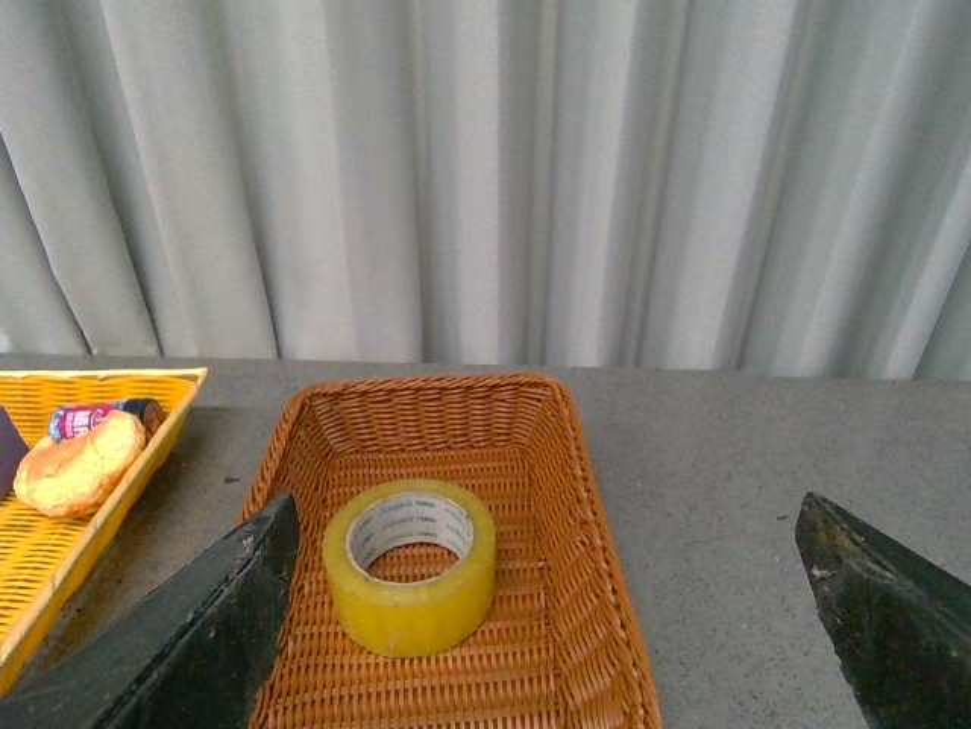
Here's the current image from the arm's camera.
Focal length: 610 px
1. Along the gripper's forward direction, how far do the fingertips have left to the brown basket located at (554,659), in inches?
6.3 in along the approach axis.
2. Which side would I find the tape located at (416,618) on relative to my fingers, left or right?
My answer: left.
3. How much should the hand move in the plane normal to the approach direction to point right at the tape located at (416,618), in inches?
The alignment correction needed for the tape located at (416,618) in the gripper's own frame is 1.9 in to the left and 9.1 in down.
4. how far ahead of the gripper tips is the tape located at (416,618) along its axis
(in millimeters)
Approximately 156 mm.
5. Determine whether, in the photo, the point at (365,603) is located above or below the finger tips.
In the photo, the point at (365,603) is below the finger tips.
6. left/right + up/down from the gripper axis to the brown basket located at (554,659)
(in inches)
Aligning the claw with the brown basket located at (554,659) in the gripper frame takes 1.3 in to the right and 10.8 in down.
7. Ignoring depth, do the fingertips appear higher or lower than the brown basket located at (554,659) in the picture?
The fingertips are higher in the picture.
